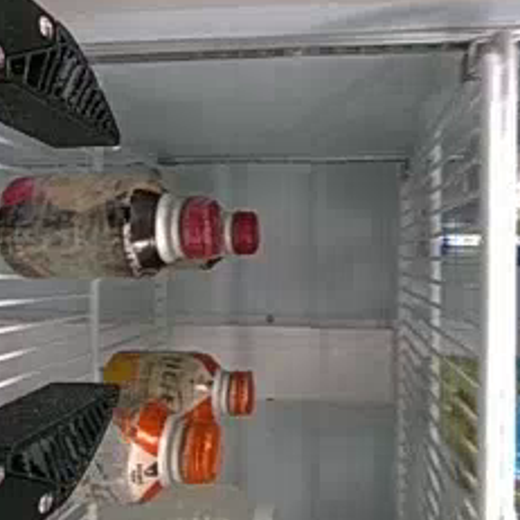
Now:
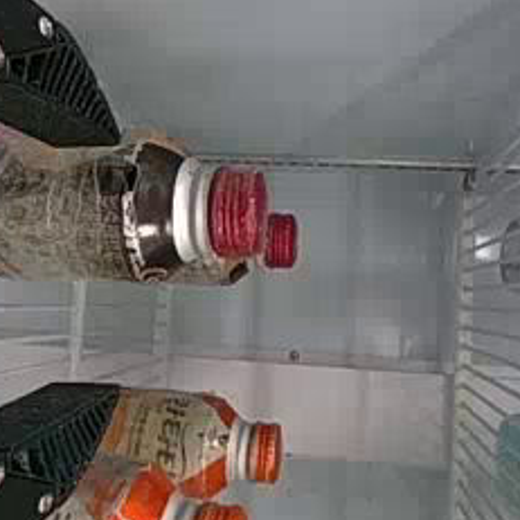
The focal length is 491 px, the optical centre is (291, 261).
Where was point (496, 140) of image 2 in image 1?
[417, 140]
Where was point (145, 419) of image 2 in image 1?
[150, 372]
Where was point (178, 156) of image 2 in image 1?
[157, 194]
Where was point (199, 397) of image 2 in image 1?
[189, 354]
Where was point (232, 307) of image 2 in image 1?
[217, 282]
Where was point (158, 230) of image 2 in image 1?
[147, 245]
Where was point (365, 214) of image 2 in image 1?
[323, 200]
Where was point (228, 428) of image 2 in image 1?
[212, 376]
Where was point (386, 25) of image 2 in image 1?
[300, 84]
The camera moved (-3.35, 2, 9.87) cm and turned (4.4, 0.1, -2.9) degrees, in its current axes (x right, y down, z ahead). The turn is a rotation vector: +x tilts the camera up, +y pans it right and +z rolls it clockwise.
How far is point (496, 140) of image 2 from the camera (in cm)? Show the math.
Same point in image 1: (417, 140)
Lens distortion: small
Corrected for the turn = (417, 140) rotated by (-4.4, -0.1, 2.9) degrees = (419, 186)
Shift in x = 419 − 496 = -77 px
Pixels from centre = 419 − 291 = 128 px
Depth = (focal length × move right − pixels from centre × move ahead) / shift = (491 × (-3.35) − 128 × 9.87) / (-77) = (-1644.85 − 1263.36) / (-77) = -2908.21 / (-77) = 37.8 cm
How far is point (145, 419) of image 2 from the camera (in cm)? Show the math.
Same point in image 1: (150, 372)
Lens distortion: small
Corrected for the turn = (150, 372) rotated by (-4.4, -0.1, 2.9) degrees = (140, 405)
Shift in y = 405 − 419 = -14 px
Pixels from centre = 405 − 261 = 144 px
Depth = (focal length × move down − pixels from centre × move ahead) / shift = (491 × 2 − 144 × 9.87) / (-14) = (982 − 1421.28) / (-14) = -439.28 / (-14) = 31.4 cm
